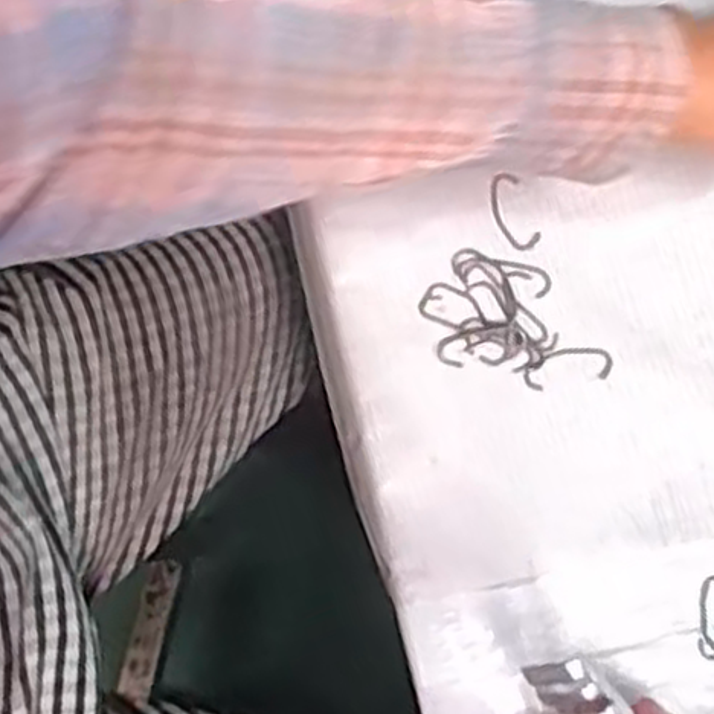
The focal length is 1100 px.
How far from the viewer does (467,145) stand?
12.71 inches

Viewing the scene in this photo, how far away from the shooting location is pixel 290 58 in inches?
11.52

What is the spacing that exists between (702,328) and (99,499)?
0.289m

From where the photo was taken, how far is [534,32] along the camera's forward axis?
1.036 ft

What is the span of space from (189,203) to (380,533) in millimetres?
159

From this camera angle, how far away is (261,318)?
0.580 metres

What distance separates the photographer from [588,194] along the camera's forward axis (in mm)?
426

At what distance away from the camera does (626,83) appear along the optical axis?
32.2cm

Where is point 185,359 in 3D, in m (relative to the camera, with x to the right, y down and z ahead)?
(-0.085, -0.001, 0.555)

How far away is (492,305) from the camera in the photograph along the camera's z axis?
42.1cm

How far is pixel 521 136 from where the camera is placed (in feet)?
1.078

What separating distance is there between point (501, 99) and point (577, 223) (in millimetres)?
118

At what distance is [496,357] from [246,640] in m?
0.955

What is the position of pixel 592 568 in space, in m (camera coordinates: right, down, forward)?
(0.085, 0.074, 0.406)

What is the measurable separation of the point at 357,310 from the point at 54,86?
176 mm

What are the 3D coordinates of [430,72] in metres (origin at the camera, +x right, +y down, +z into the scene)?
(0.021, -0.082, 0.309)

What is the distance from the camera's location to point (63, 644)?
46.0cm
